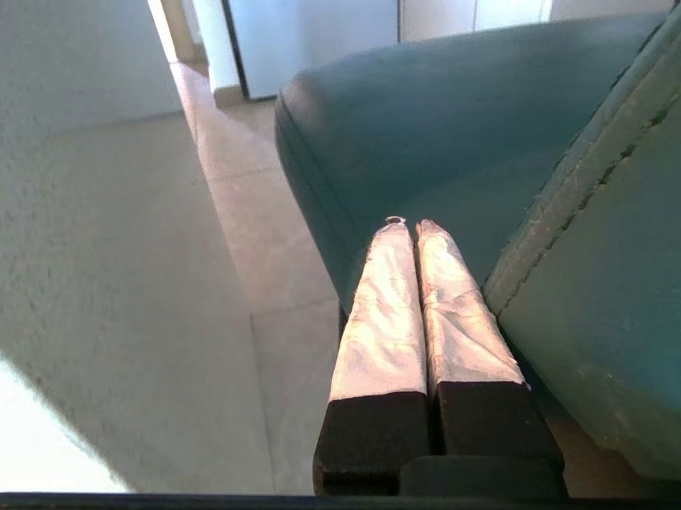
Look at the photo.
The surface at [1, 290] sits 8 in from the camera.
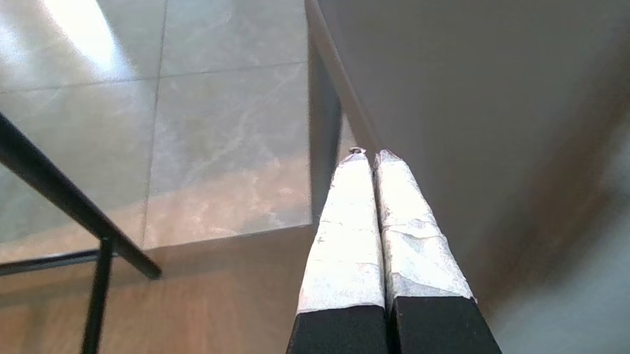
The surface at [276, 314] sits 31 in from the camera.
